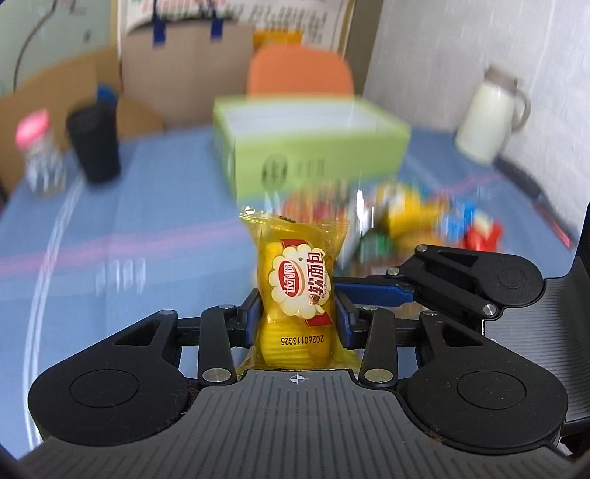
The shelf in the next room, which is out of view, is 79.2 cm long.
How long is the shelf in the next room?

The shelf in the next room is 79.2 cm long.

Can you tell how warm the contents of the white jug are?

No, I can't tell from the photo how warm the jug's contents are, or whether it holds anything.

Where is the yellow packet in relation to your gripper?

The yellow packet is between the two black fingers of my gripper.

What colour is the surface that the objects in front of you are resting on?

They are resting on a mostly blue surface with some pale stripes.

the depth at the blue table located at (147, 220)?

31.4 cm

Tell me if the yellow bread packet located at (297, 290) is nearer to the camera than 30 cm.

Yes

